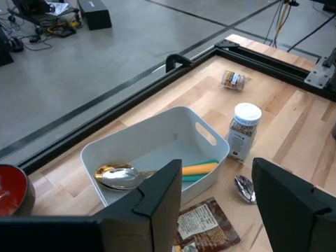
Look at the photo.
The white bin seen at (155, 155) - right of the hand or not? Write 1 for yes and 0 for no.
0
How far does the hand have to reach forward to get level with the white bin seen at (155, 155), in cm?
I'd say 28.6 cm.
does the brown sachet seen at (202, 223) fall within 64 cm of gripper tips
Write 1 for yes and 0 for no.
1
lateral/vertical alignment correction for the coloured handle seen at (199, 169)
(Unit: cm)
Approximately 0.7 cm left and 13.6 cm down.
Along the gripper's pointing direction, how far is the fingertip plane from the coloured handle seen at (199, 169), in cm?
About 23.2 cm.
